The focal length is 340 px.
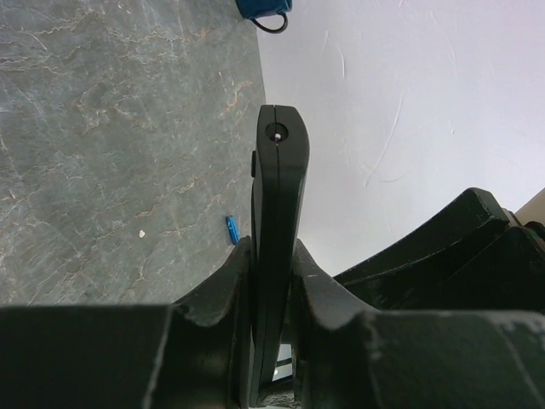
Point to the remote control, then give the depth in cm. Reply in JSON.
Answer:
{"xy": [279, 187], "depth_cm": 8.3}

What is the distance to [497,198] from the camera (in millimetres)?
676

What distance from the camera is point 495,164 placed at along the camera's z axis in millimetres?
663

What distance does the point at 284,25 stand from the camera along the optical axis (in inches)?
23.20

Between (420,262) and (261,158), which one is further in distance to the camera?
(420,262)

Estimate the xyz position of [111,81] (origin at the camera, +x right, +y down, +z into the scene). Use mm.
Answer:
(-132, -98, 263)

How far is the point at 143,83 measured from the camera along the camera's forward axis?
11.88 inches

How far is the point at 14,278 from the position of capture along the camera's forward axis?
0.584ft

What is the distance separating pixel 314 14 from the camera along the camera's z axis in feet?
2.235

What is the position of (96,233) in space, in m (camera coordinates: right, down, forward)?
(-0.128, 0.020, 0.235)

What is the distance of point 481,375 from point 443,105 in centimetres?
73.8

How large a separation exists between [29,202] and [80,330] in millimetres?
201

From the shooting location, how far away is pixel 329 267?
0.787 m

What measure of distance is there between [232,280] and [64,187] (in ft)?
0.564

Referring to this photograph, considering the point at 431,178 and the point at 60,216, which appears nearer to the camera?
the point at 60,216

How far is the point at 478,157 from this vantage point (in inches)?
26.29

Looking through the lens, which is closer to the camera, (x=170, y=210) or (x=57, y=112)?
(x=57, y=112)

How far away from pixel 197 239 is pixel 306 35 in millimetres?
526
